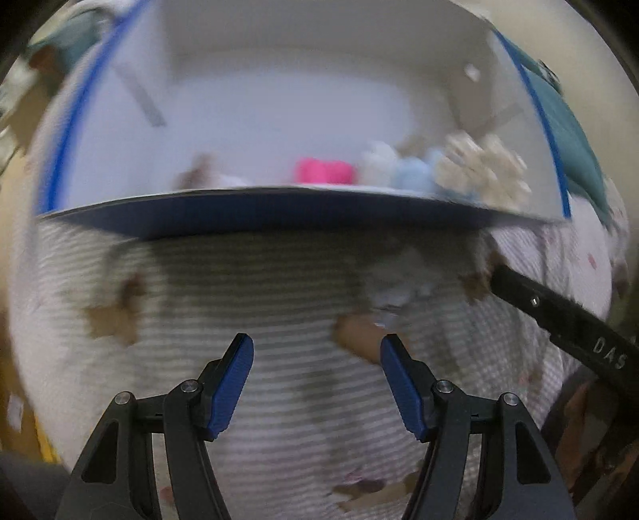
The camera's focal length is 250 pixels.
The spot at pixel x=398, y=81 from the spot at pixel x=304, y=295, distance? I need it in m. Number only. 0.257
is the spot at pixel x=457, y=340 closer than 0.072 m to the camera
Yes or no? No
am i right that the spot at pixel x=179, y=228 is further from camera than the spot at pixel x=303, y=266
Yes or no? No
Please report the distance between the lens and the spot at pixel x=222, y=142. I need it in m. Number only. 0.177
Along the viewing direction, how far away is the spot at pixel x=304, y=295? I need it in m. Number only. 0.166
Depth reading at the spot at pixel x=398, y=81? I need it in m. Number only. 0.207
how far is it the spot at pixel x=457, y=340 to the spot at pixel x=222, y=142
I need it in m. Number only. 0.250
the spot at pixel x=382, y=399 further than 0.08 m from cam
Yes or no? Yes
